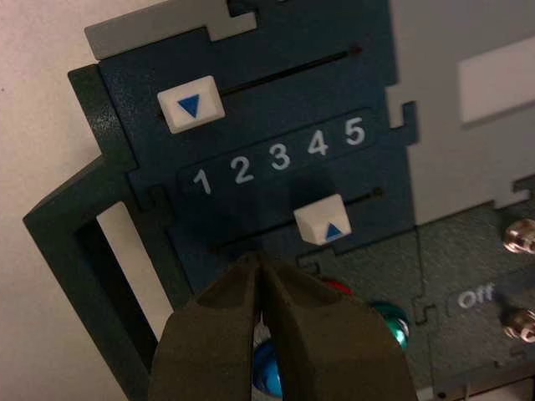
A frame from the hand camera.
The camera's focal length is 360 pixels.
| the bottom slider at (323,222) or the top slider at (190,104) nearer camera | The top slider |
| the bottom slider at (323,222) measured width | 1.9 cm |
